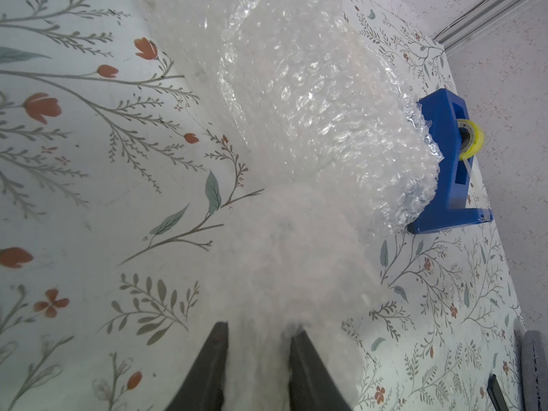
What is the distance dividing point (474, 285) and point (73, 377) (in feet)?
1.43

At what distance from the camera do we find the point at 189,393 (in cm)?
6.1

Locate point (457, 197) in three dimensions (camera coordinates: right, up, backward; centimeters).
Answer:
(20.9, 0.9, -27.2)

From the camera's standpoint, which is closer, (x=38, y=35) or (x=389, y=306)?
(x=38, y=35)

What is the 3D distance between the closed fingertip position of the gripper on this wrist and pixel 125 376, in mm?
79

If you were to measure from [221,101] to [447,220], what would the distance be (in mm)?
269

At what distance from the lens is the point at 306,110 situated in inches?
5.01

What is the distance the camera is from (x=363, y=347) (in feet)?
0.67

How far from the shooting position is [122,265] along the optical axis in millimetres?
120

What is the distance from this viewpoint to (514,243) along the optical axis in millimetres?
512

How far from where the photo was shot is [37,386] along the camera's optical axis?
3.80 inches

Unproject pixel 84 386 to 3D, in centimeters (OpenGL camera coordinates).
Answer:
(-9.0, -8.0, -10.4)

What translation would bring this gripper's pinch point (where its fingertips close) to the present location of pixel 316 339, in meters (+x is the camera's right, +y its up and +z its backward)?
(0.027, -0.020, -0.034)

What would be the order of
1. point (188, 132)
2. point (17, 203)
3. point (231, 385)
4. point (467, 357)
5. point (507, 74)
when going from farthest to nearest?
point (507, 74)
point (467, 357)
point (188, 132)
point (17, 203)
point (231, 385)

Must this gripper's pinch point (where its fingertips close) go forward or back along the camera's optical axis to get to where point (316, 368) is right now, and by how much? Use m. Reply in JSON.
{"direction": "back", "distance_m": 0.027}

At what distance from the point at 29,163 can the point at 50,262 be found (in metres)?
0.05

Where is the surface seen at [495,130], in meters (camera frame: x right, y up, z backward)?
(0.485, 0.155, -0.525)

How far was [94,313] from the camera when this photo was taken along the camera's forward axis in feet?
0.36

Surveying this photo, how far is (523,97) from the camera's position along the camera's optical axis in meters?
0.49

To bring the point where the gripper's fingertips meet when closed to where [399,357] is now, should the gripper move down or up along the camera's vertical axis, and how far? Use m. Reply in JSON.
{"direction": "down", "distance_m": 0.086}

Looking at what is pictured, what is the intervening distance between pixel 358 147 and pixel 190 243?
0.11 m

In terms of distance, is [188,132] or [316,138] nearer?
[316,138]

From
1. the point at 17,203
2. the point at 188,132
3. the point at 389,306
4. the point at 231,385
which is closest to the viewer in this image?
the point at 231,385

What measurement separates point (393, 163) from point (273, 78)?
80 mm

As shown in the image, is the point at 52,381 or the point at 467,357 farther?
the point at 467,357

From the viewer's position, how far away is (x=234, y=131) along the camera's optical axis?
171mm

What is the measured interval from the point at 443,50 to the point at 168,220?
53.9cm
